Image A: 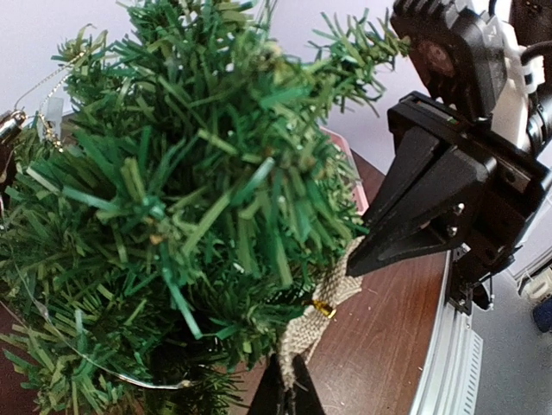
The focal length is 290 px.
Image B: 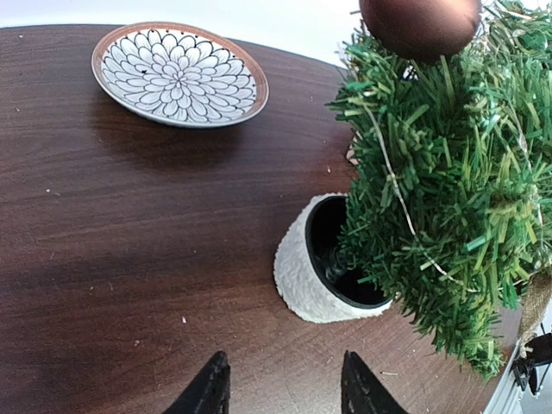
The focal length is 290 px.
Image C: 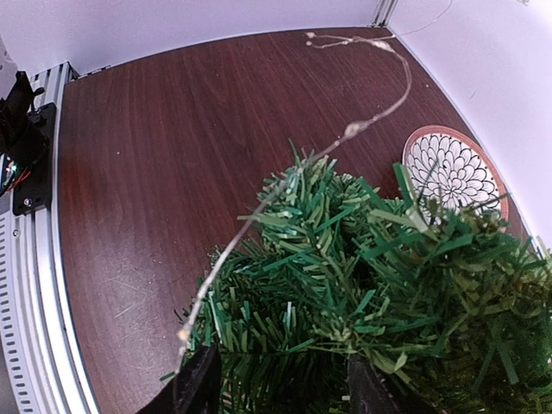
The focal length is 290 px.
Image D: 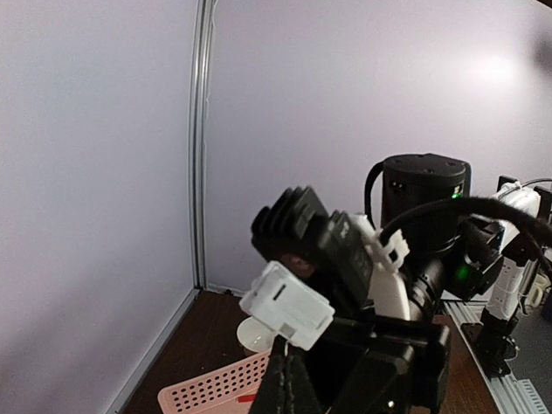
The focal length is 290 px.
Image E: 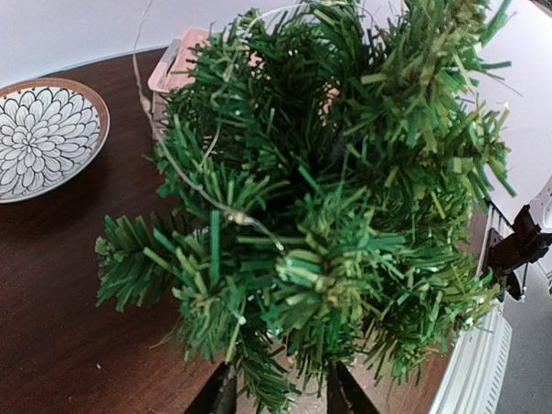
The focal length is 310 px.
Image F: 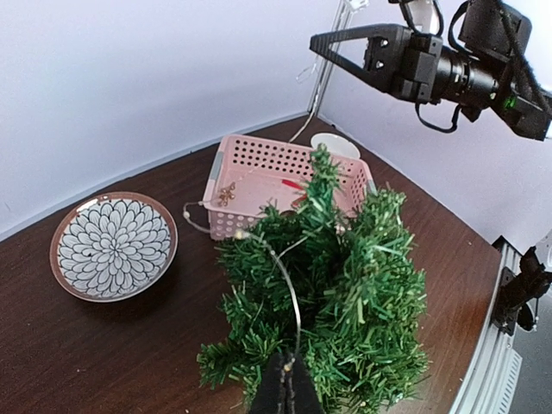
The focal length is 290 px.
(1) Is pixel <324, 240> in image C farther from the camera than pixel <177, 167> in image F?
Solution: no
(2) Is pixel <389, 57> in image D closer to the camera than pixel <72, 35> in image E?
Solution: no
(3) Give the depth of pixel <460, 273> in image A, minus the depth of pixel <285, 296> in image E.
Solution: 43.0 centimeters
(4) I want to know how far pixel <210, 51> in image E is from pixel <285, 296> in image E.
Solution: 10.7 centimeters
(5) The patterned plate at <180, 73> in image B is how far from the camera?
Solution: 30.6 centimeters
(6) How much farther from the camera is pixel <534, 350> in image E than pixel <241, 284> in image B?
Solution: 17.5 centimeters
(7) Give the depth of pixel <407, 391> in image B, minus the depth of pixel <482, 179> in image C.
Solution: -15.2 centimeters
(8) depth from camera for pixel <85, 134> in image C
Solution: 36.5 centimeters
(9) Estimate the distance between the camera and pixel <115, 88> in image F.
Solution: 42.1 centimeters
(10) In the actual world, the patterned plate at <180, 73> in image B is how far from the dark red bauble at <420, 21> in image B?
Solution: 30.7 centimeters
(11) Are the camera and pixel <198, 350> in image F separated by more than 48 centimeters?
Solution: no
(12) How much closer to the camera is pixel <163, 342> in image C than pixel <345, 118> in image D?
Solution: 37.7 centimeters
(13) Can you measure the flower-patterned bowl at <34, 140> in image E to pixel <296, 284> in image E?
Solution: 37.4 centimeters
